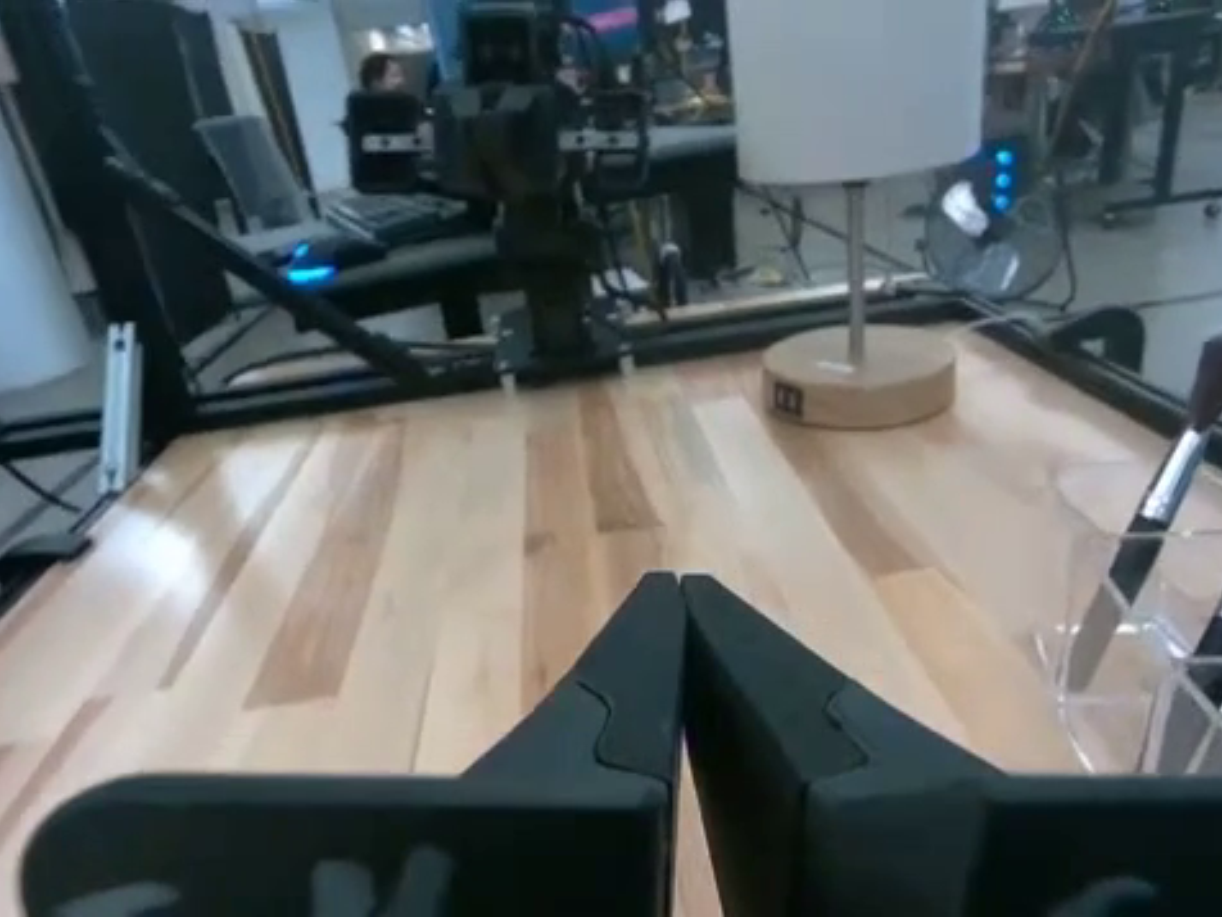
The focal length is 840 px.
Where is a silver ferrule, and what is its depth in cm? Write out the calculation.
Position in the image: (1169, 489)
Edges: (1152, 520), (1196, 433)
Apparent span = √((1196 - 1152)² + (520 - 433)²) = 97 px
True span ≈ 3.7 cm
Depth = focal length · true span / apparent span = 840 · 3.7 / 97 = 32.0 cm
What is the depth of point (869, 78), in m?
0.490
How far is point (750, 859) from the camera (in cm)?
7.3
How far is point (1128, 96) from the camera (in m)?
4.190
